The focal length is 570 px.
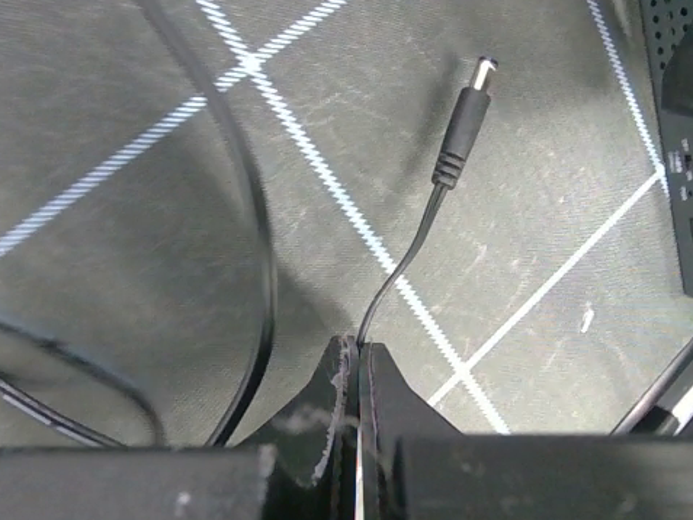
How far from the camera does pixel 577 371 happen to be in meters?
0.198

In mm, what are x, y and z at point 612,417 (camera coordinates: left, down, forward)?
(-101, 60, 209)

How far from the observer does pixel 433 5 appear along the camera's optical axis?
0.518ft

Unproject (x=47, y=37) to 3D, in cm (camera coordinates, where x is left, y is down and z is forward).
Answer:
(6.3, -4.7, 12.4)

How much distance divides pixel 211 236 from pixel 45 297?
0.128 feet

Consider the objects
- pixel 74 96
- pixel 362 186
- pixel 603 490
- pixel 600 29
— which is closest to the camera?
pixel 603 490

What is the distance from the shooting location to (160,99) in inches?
5.28

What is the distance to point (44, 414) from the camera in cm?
13.2

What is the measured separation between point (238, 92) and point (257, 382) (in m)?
0.074

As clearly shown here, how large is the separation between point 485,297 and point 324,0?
0.097m

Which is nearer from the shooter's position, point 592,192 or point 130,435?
point 130,435

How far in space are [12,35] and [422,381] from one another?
0.134m

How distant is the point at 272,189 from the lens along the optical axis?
0.147 metres

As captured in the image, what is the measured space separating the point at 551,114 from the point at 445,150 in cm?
5.2

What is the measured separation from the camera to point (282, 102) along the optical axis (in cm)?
14.5

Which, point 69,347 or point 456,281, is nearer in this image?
point 69,347

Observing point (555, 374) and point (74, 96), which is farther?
point (555, 374)

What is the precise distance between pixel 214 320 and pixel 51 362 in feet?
0.123

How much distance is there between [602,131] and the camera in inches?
7.39

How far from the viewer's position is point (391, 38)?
0.154 meters

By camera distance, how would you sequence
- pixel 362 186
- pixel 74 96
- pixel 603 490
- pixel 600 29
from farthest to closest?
pixel 600 29 → pixel 362 186 → pixel 74 96 → pixel 603 490

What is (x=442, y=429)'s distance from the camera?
0.291 feet

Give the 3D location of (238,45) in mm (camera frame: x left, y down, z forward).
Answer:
(26, -51, 139)
